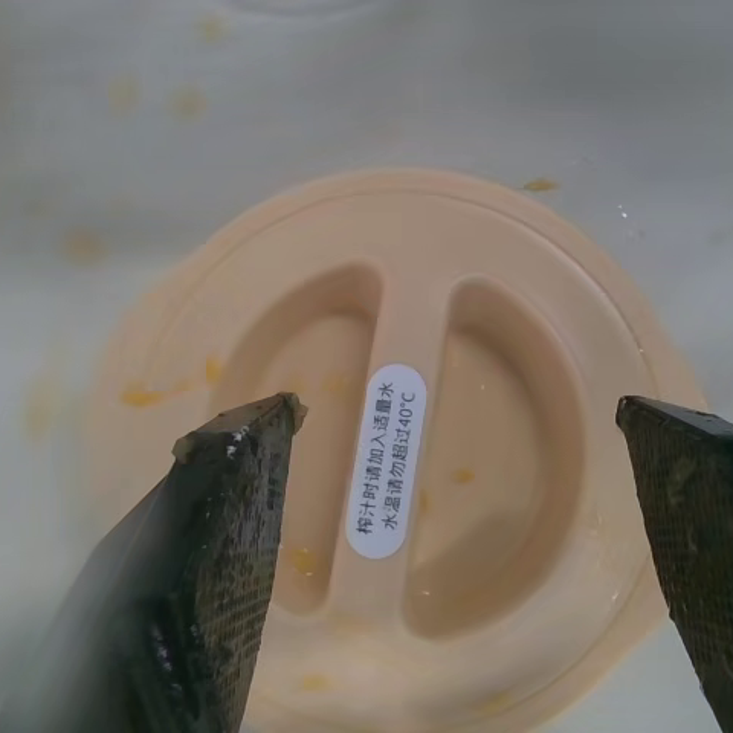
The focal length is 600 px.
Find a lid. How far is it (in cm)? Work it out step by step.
Pixel: (381, 457)
Edges: (242, 215), (575, 698)
Size in pixels = sqrt((575 - 242)^2 + (698 - 215)^2) = 587 px
Actual size: about 13.1 cm
Depth = focal length * actual size / size in pixels = 600 * 13.1 / 587 = 13.4 cm
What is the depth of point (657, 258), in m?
0.156
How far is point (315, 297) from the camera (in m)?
0.142
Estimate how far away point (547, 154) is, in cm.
16.4
